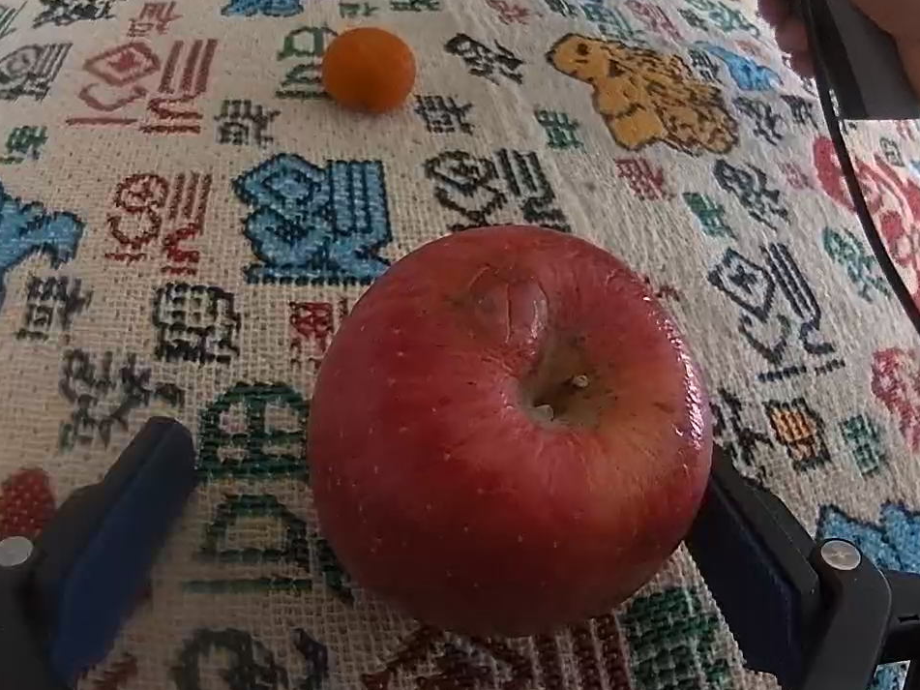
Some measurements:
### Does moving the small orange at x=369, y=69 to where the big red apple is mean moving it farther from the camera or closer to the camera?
closer

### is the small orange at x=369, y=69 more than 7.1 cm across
nope

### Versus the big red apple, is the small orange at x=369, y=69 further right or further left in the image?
left

